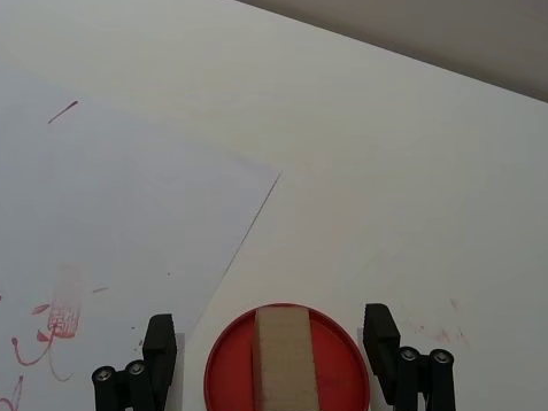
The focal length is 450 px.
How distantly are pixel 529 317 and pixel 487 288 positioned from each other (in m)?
0.021

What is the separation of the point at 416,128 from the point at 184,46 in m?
0.161

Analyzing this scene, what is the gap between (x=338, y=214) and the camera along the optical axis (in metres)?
0.240

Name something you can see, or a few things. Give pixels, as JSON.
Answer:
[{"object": "stamp", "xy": [284, 363]}]

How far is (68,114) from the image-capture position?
260 mm

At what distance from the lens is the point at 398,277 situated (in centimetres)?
21.8

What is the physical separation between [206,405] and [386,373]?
6.9cm

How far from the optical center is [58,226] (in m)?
0.215

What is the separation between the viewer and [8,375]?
0.564 feet

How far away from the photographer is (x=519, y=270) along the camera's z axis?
8.89 inches

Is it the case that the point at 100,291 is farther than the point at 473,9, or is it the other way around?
the point at 473,9

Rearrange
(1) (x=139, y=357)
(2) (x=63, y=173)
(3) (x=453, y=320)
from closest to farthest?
(1) (x=139, y=357) < (3) (x=453, y=320) < (2) (x=63, y=173)

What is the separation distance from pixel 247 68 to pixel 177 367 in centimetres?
19.4

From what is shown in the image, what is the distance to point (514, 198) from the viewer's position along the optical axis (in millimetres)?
252

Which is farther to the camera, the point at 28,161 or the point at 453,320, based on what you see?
the point at 28,161

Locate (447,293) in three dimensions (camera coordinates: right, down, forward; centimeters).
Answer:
(8.1, 4.1, 21.4)

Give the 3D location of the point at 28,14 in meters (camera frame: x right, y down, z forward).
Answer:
(-0.173, -0.135, 0.309)

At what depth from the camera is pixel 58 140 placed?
9.73 inches
